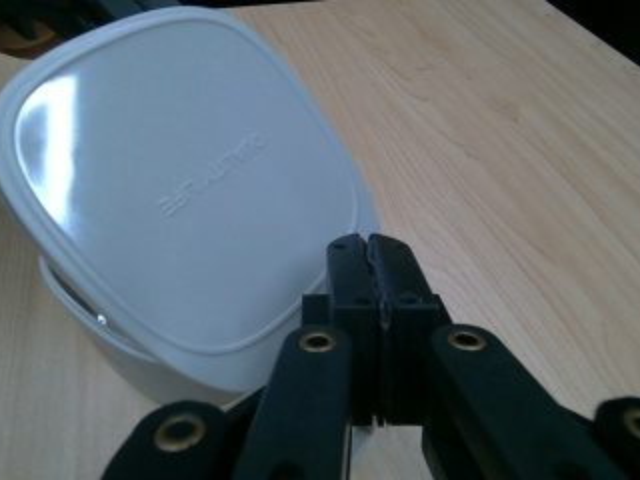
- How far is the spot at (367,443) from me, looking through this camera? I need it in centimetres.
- 19.7 cm
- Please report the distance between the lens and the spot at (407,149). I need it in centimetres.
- 32.6 cm
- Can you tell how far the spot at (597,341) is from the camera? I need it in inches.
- 9.1 in
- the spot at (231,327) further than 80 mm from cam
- yes
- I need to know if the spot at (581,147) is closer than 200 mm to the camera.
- no
